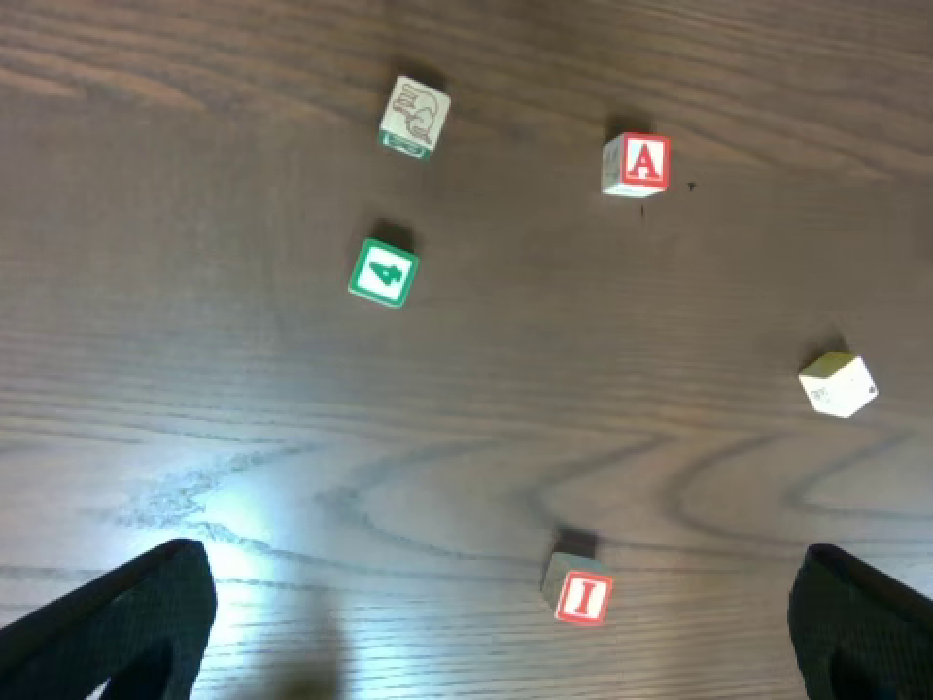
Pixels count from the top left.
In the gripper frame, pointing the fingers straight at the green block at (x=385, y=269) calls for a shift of 5.8 cm to the left and 3.6 cm down.
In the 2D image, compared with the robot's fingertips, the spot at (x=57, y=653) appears lower.
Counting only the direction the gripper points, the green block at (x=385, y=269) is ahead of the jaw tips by 24.7 cm.
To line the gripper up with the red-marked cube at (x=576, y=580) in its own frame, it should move 4.7 cm to the right and 21.2 cm down.
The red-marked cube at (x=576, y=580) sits 29.7 cm from the gripper's fingertips.
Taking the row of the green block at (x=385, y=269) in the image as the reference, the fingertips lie below it.
